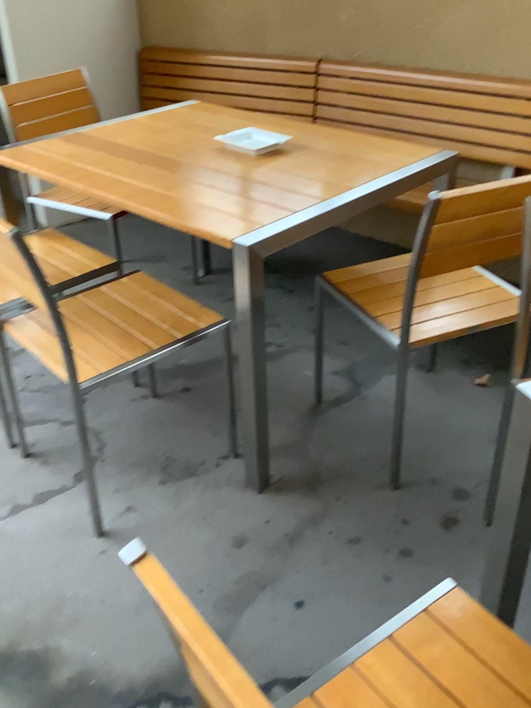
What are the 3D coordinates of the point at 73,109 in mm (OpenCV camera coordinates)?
(-750, -956, 2813)

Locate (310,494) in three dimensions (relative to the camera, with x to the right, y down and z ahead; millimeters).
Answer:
(123, 381, 1998)

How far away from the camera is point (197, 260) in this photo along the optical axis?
10.5 ft

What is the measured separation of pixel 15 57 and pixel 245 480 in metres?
2.35

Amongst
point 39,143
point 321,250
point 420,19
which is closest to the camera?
point 39,143

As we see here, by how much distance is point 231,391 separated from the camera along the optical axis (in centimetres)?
228

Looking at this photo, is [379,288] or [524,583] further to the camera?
[379,288]

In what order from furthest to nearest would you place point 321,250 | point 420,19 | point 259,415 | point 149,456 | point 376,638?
point 321,250 → point 420,19 → point 149,456 → point 259,415 → point 376,638

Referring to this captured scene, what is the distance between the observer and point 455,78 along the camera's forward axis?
2.87 meters

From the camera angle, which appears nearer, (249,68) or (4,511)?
(4,511)

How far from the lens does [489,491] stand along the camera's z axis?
1948 millimetres

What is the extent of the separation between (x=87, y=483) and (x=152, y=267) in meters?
1.41

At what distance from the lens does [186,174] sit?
203 centimetres

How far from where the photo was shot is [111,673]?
1.54 metres

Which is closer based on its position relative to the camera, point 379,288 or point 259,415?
point 259,415

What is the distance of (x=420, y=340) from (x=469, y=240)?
0.30 m

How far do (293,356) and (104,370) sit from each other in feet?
3.34

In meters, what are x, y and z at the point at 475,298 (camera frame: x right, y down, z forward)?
(0.56, -0.15, 1.94)

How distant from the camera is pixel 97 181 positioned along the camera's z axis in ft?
6.76

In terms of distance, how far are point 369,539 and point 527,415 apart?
0.50 m

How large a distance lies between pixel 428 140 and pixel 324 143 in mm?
835

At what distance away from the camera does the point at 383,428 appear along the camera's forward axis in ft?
7.43

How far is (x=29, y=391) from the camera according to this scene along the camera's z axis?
2457 mm
